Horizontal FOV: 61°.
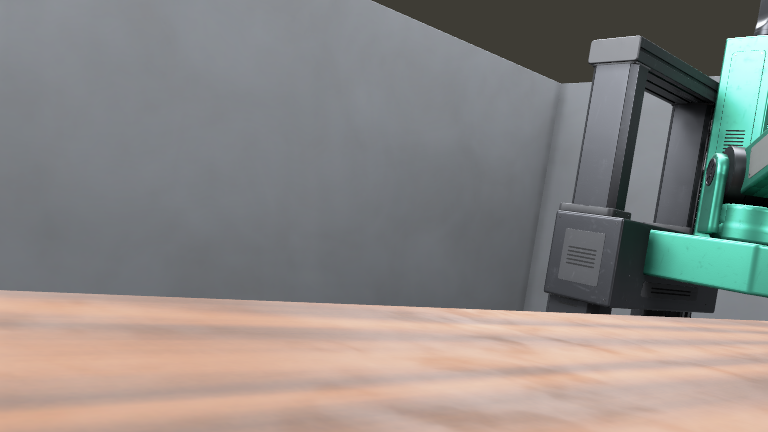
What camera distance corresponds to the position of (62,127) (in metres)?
1.554

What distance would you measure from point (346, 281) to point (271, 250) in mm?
311

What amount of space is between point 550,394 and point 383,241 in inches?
81.14

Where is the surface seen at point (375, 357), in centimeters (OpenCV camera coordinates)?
(-0.2, 4.2, 19.3)

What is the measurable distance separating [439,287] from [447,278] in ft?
0.165

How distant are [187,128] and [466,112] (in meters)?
1.085

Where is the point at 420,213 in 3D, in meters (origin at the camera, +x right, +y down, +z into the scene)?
(0.130, -0.009, 2.341)

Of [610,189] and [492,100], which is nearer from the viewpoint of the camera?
[610,189]

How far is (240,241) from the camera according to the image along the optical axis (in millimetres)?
1891

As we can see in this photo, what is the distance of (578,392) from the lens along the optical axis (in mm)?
191

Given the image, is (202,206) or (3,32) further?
(202,206)

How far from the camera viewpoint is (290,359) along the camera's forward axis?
0.174 m

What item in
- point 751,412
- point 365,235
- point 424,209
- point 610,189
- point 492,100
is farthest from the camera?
point 492,100

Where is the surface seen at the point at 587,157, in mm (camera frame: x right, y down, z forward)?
(412, -118, 1327)

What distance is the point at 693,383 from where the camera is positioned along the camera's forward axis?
0.772 feet

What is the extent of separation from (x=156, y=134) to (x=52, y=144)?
9.84 inches

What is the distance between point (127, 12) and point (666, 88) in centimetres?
128.5

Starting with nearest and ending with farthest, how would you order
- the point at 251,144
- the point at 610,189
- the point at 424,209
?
the point at 610,189 → the point at 251,144 → the point at 424,209

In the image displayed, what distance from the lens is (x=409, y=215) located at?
2.307 metres

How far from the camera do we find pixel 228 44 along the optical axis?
180.0 centimetres

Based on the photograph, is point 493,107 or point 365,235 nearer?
point 365,235

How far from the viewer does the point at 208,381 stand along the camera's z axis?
5.62 inches

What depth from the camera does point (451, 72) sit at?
7.746 feet
